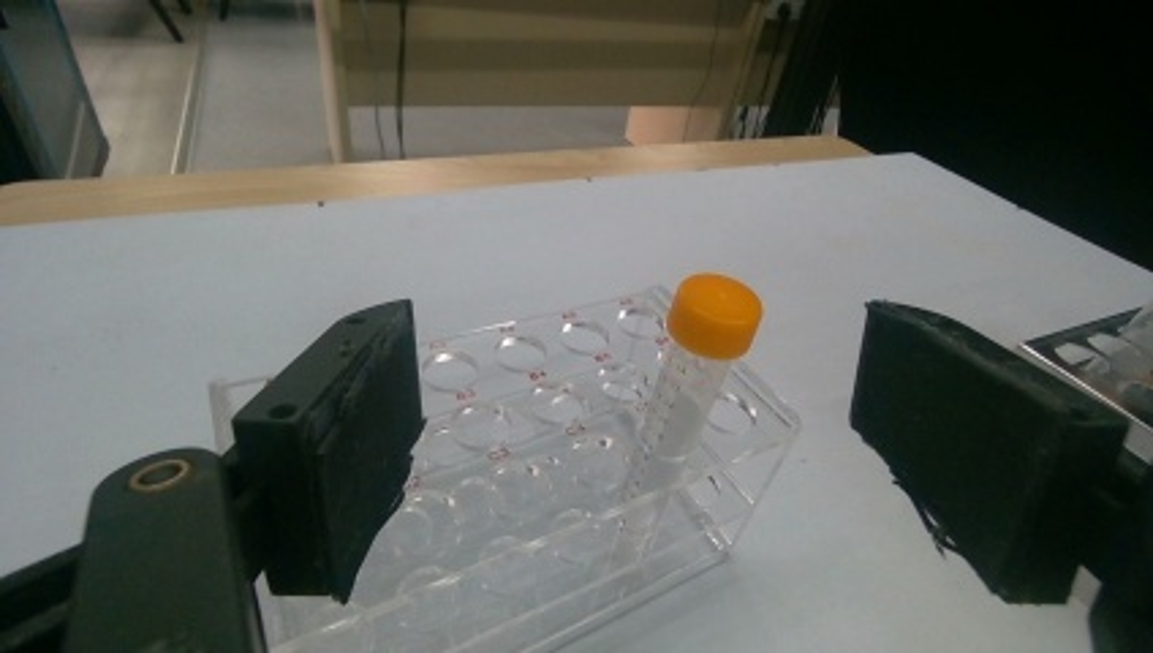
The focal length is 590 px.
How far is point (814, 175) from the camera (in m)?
0.544
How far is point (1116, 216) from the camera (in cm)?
93.3
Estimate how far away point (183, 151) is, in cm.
190.7
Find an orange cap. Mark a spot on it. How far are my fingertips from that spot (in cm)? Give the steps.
Where the fingertips would meet: at (628, 337), depth ~ 11.2 cm
Orange cap: at (713, 314), depth ~ 13.5 cm
Forward = object depth - fingertip depth = 13.5 - 11.2 = 2.3 cm
Right of the fingertips ~ 2.1 cm
Down from the fingertips ~ -0.5 cm
Distance = sqrt(forward**2 + right**2 + down**2) = sqrt(2.3**2 + 2.1**2 + (-0.5)**2) = 3.2 cm
